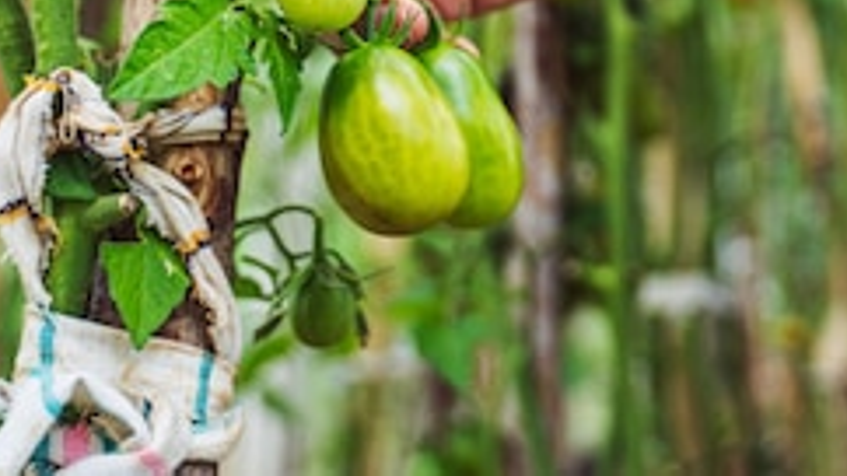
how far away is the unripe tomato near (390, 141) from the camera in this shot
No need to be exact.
Estimated at 83 cm.
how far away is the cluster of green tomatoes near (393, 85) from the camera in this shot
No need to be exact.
Estimated at 83 cm.
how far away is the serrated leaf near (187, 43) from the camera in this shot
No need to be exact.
Estimated at 77 cm.
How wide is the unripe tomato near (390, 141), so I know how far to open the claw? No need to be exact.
I'd estimate 4 cm.
